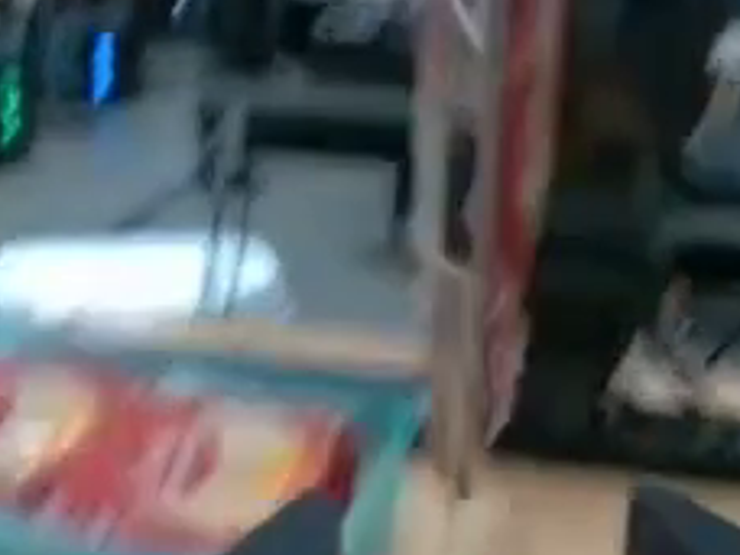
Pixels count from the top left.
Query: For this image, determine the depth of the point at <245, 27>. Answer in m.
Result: ~1.032 metres
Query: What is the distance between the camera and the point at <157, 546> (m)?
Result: ~0.389 metres
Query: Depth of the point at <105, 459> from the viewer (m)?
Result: ~0.457 metres
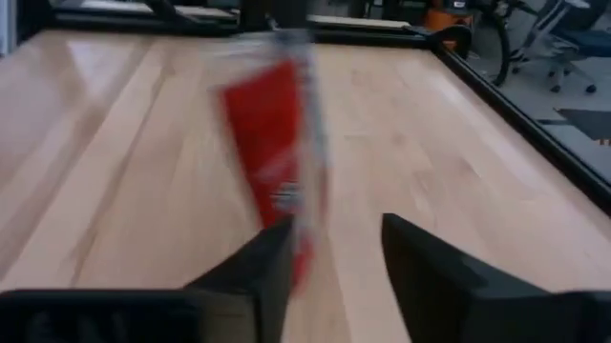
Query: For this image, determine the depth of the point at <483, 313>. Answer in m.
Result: ~0.054 metres
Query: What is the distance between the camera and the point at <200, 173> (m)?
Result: ~0.307 metres
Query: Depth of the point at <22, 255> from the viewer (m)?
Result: ~0.226 metres
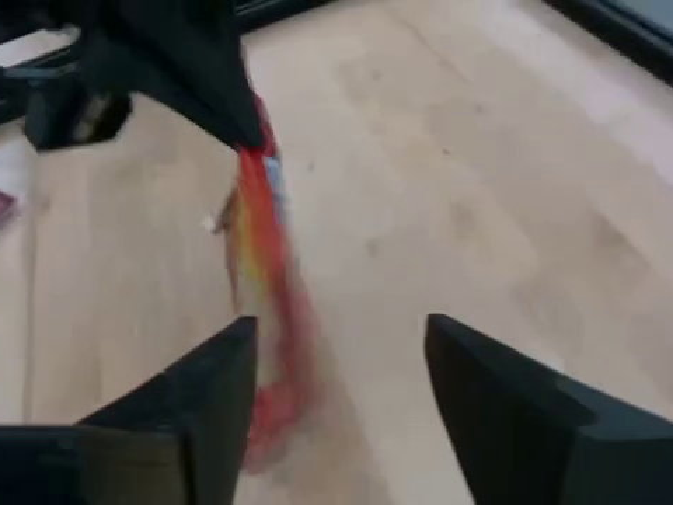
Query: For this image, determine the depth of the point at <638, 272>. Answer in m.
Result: ~0.270 metres
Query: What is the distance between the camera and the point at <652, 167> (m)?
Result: ~0.309 metres
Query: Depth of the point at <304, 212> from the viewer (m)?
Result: ~0.324 metres
